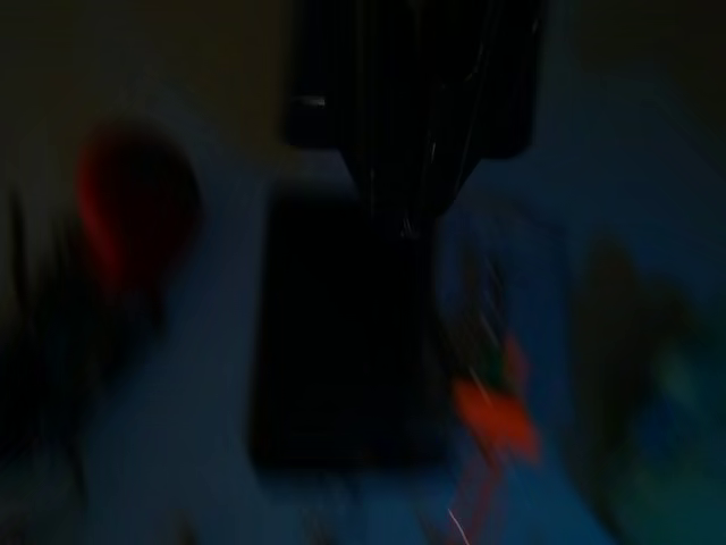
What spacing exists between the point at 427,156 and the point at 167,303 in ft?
0.43

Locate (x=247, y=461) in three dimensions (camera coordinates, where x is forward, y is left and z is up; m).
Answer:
(0.166, 0.042, -0.067)

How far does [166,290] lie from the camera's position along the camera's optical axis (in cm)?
17.2

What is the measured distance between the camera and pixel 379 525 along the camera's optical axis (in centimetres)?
16.6

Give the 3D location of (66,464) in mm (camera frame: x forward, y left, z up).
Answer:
(152, 101, -63)

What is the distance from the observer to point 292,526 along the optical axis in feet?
0.54

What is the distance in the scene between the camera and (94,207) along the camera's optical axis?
6.28 inches

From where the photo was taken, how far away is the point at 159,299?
170 millimetres

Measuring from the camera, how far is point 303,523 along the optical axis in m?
0.16

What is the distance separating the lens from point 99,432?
0.514 feet

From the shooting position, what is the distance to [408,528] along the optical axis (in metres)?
0.17

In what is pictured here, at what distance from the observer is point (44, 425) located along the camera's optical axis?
15.1cm

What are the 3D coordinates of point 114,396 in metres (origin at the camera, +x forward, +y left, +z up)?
(0.160, 0.089, -0.042)

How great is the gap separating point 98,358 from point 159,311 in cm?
2.6
